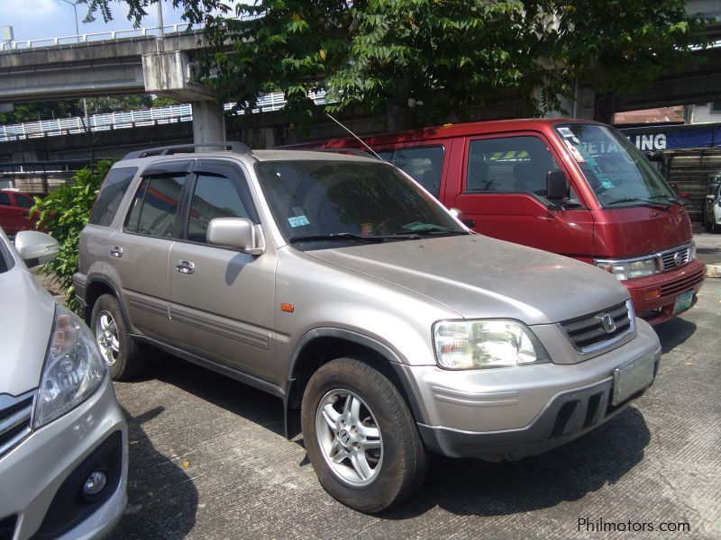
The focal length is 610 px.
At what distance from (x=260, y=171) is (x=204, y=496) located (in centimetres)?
190

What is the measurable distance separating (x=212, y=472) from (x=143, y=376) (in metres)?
1.92

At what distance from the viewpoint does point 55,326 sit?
2525 mm

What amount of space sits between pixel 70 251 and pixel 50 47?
2644cm

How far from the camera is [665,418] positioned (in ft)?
13.3

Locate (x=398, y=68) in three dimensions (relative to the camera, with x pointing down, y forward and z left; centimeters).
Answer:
(-265, 798, -50)

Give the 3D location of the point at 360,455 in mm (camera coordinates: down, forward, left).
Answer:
(911, 2975, 2)

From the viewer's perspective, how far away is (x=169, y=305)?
411 centimetres

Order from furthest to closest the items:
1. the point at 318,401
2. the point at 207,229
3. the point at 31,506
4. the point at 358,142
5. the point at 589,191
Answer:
the point at 358,142, the point at 589,191, the point at 207,229, the point at 318,401, the point at 31,506

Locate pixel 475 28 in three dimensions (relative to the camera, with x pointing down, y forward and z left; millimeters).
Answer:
(-2967, 7449, -1409)

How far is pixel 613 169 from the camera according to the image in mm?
5352

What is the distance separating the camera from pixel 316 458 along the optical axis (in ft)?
10.3

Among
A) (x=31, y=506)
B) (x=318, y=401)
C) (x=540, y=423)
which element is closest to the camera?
(x=31, y=506)

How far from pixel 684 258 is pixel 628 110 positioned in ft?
73.4

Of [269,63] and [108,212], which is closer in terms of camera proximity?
[108,212]

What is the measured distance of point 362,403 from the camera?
2.93m

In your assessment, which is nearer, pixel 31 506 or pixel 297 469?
pixel 31 506

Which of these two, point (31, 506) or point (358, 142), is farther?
point (358, 142)

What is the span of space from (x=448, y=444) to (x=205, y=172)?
8.17 ft

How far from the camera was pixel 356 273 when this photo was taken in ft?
9.97

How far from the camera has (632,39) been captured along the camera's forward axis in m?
7.45

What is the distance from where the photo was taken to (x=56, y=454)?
2.11 metres

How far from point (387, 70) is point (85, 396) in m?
6.50
